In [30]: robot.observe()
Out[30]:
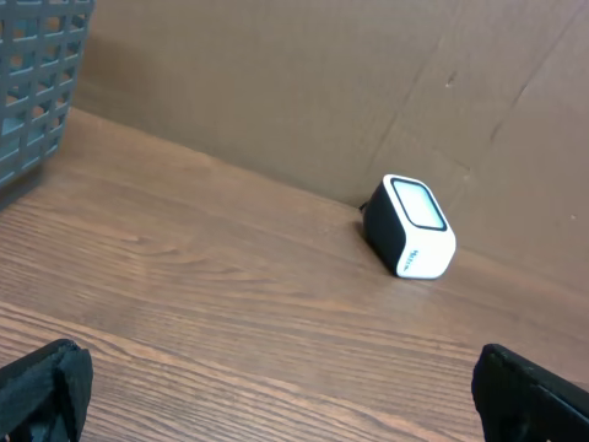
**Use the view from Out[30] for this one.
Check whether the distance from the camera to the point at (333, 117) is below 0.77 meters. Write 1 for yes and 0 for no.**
1

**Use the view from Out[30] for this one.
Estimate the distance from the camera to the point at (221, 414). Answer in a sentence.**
Measured from the camera, the point at (221, 414) is 0.27 meters away.

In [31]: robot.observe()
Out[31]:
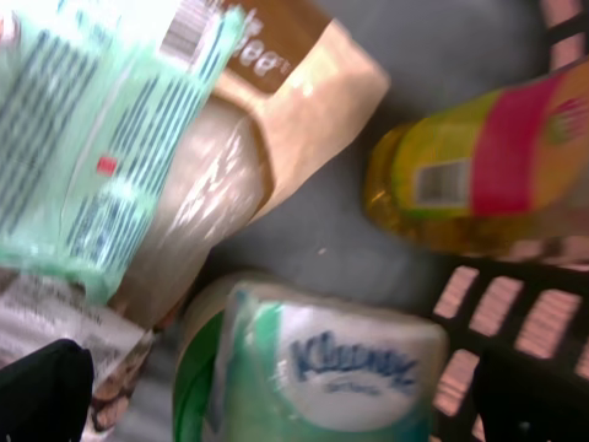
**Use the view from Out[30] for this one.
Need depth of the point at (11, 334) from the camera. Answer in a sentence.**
The estimated depth of the point at (11, 334) from the camera is 0.25 meters.

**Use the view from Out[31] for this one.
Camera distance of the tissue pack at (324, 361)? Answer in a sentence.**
The tissue pack at (324, 361) has a depth from the camera of 0.08 meters.

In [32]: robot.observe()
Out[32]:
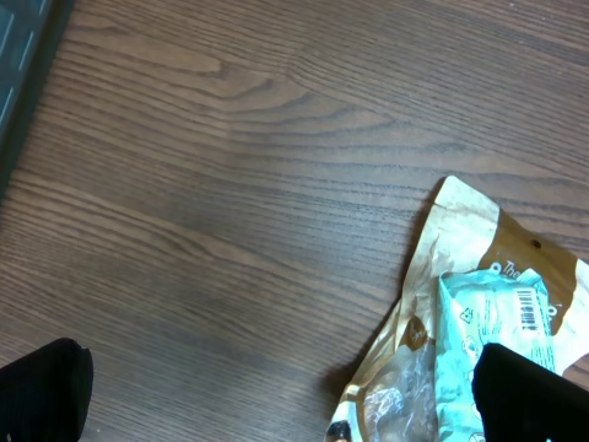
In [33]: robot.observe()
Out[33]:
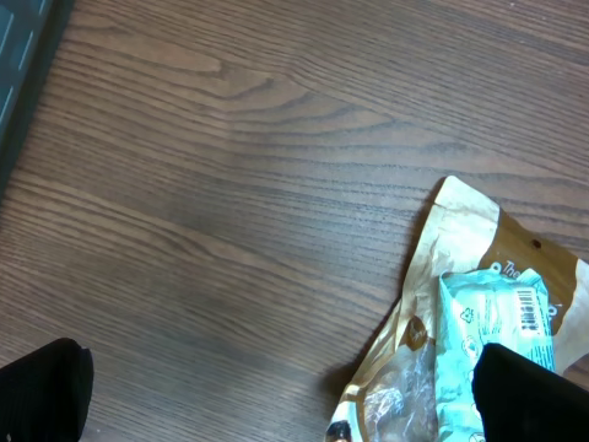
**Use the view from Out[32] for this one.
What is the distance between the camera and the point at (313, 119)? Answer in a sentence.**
The point at (313, 119) sits 0.29 meters from the camera.

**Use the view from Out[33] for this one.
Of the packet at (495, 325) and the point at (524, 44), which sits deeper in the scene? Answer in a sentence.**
Of the pair the packet at (495, 325) and the point at (524, 44), the one farther out is the point at (524, 44).

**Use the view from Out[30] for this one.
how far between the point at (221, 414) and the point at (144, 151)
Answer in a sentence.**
From the point at (221, 414) to the point at (144, 151) it is 0.39 meters.

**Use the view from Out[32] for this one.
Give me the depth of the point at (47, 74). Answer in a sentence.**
Seen from the camera, the point at (47, 74) lies at a depth of 0.28 meters.

